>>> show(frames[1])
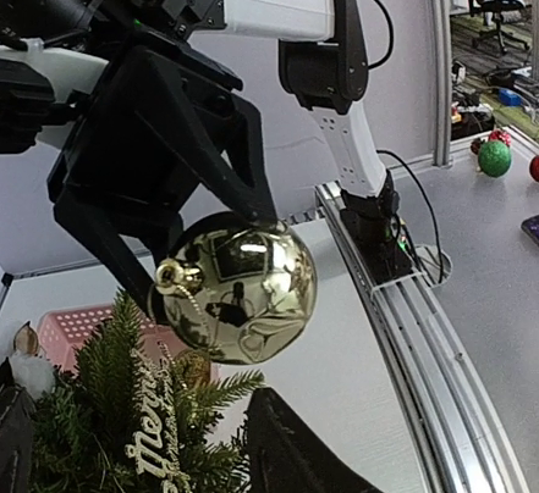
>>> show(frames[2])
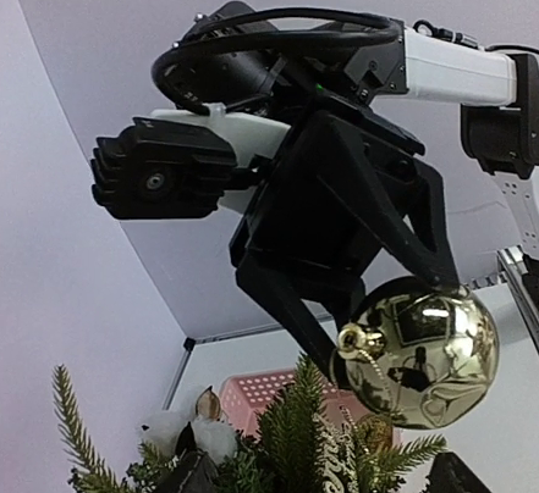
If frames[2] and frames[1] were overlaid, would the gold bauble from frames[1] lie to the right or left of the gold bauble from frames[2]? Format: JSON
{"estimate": "left"}
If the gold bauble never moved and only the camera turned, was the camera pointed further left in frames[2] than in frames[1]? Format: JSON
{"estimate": "yes"}
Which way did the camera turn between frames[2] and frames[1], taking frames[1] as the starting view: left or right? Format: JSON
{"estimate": "left"}
